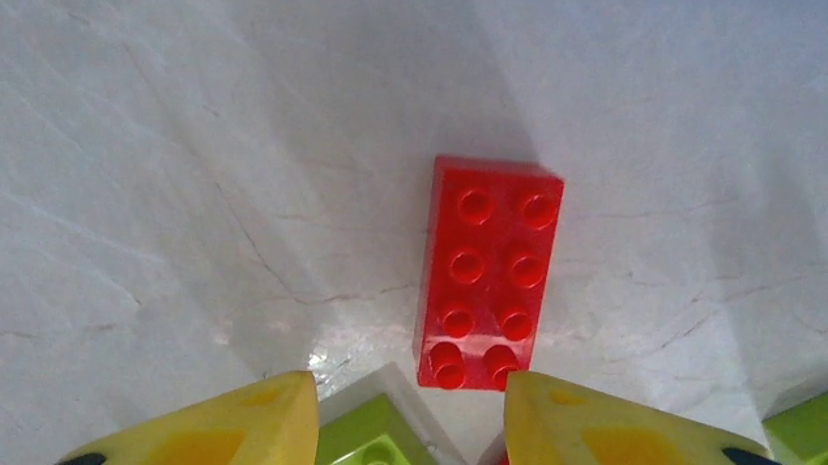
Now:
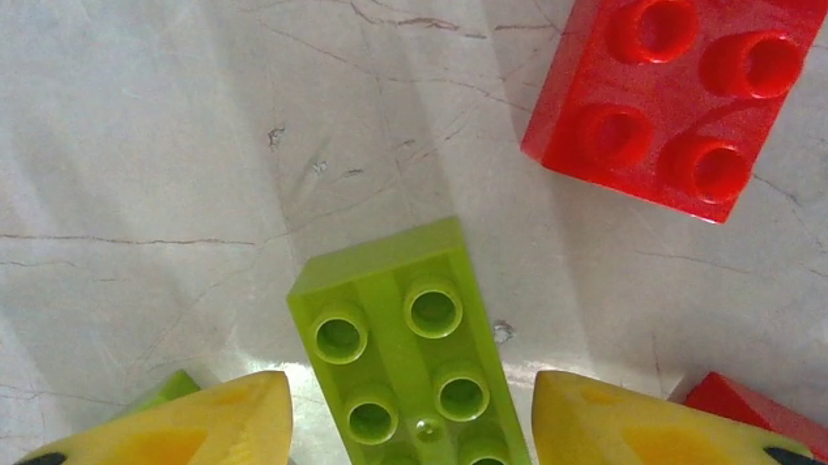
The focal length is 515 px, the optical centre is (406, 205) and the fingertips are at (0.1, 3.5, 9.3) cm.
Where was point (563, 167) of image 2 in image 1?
[428, 384]
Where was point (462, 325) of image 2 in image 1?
out of view
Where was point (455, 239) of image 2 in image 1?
[382, 425]
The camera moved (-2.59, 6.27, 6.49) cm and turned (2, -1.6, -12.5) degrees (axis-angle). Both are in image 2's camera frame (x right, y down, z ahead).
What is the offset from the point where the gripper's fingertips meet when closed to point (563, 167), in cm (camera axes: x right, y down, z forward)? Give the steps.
Match in image 1: (428, 384)
Lens distortion: small
With the camera's turn undone = (428, 384) rotated by (-2, 1.6, 12.5) degrees = (401, 406)
Disparity in y = 406 - 167 = 239 px
Pixels from centre = 406 - 205 = 201 px
Depth = (focal length · move down - pixels from centre · move ahead) / disparity = (515 · 6.27 - 201 · 6.49) / 239 = (3229.05 - 1304.49) / 239 = 1924.56 / 239 = 8.1 cm
Right of the camera = (x - centre x) · depth / focal length = (563 - 406) · 8.1 / 515 = 2.5 cm
Down from the camera = (y - centre y) · depth / focal length = (167 - 205) · 8.1 / 515 = -0.6 cm
From the fingertips = (right, down, depth) - fingertips = (2.5, -0.6, 8.1) - (0.1, 3.5, 9.3) = (2.4, -4.1, -1.2) cm
Would closing now pinch that exact spot? no
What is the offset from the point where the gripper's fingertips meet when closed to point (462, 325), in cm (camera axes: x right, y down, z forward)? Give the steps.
Match in image 1: out of view, so can't triangulate
Estimated depth ≈ 8.6 cm
Right of the camera = (x - centre x) · depth / focal length = (462 - 406) · 8.6 / 515 = 0.9 cm
Down from the camera = (y - centre y) · depth / focal length = (325 - 205) · 8.6 / 515 = 2.0 cm
From the fingertips = (right, down, depth) - fingertips = (0.9, 2.0, 8.6) - (0.1, 3.5, 9.3) = (0.8, -1.5, -0.7) cm
Would closing now pinch that exact spot? maybe
